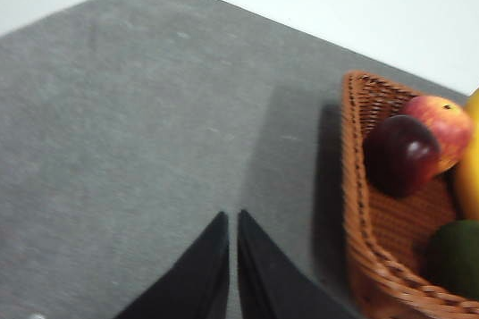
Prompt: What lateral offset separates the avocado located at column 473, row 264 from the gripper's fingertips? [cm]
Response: Right by 14 cm.

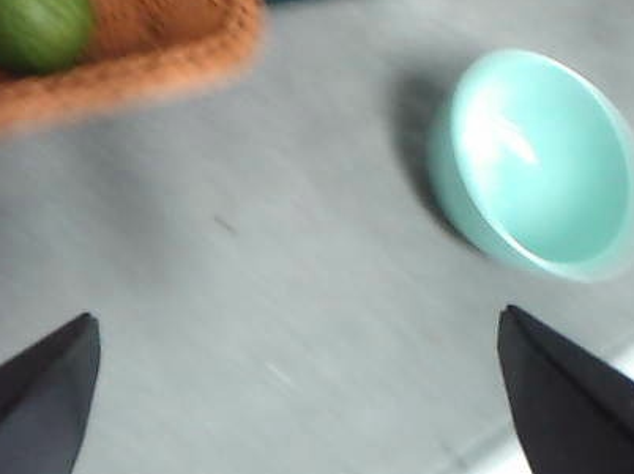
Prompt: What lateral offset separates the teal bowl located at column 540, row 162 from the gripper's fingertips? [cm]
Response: Right by 14 cm.

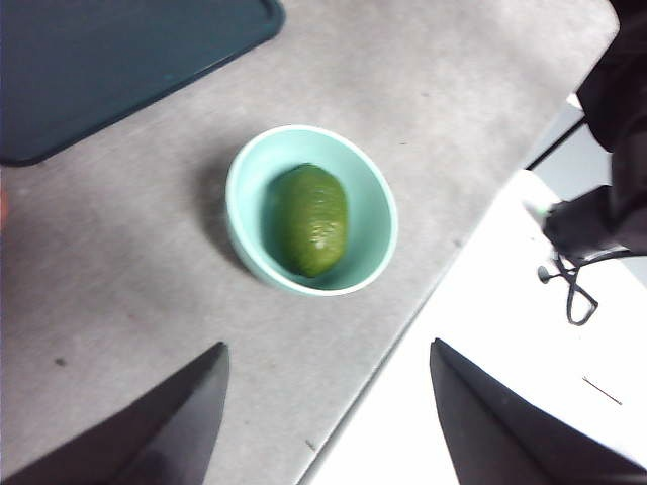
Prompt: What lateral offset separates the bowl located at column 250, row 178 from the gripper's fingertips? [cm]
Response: Left by 6 cm.

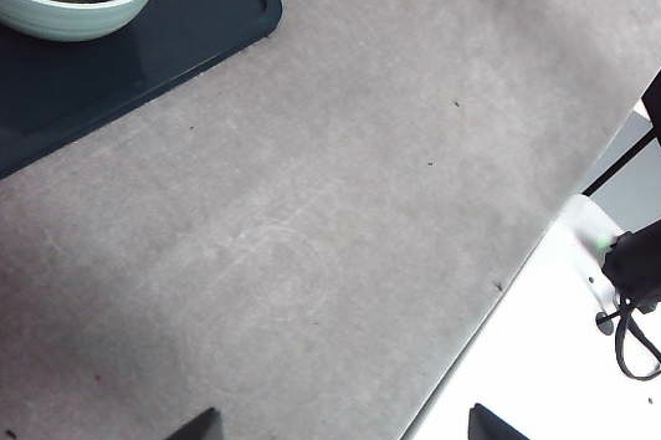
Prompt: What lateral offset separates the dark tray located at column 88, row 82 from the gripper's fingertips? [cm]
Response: Left by 15 cm.

